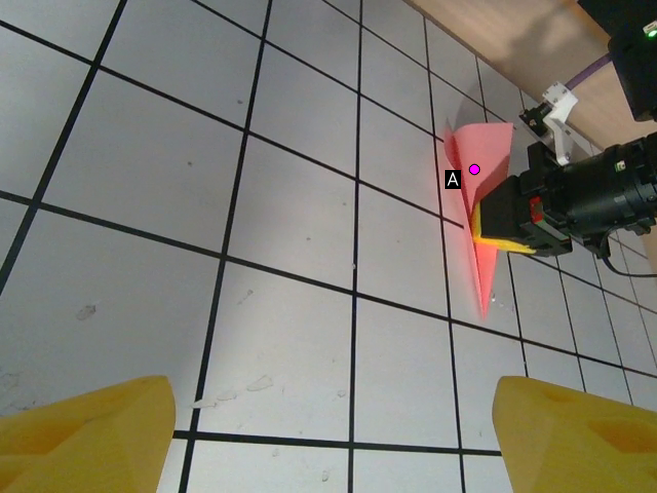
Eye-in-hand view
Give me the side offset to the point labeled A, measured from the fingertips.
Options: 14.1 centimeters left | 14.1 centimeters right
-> 14.1 centimeters right
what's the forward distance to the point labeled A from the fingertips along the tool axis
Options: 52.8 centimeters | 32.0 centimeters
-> 32.0 centimeters
